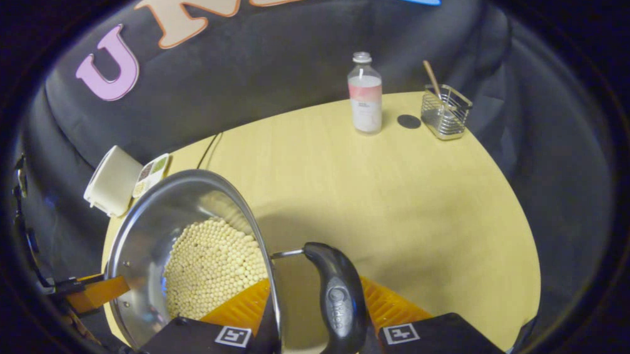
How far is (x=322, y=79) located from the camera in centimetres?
44.4

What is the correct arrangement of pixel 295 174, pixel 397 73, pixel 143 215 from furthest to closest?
pixel 397 73
pixel 295 174
pixel 143 215

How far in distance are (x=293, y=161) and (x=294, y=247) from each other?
19.8 cm

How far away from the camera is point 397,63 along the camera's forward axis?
16.03 inches

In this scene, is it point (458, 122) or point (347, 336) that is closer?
point (347, 336)

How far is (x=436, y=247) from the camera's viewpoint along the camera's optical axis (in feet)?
0.79

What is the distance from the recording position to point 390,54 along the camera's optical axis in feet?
1.26

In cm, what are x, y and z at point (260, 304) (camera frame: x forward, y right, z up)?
(8.6, -3.0, -8.0)

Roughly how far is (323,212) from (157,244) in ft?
0.85

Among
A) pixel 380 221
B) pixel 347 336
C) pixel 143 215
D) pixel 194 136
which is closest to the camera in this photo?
pixel 347 336

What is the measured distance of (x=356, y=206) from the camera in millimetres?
313

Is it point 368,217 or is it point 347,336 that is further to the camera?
point 368,217

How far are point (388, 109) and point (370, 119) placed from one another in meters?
0.13

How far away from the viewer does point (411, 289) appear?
211mm

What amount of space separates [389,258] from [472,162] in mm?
284

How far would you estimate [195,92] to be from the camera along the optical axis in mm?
398

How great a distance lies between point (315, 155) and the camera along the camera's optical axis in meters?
0.40

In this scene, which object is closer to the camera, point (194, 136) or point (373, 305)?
point (373, 305)

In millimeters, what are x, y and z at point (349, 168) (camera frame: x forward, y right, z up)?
(364, 63, 18)

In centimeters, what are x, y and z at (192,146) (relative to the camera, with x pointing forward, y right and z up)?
(52.8, -37.5, 11.7)

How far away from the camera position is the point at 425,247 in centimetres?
24.6

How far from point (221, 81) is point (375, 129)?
0.38 meters

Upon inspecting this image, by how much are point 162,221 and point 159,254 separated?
0.183ft
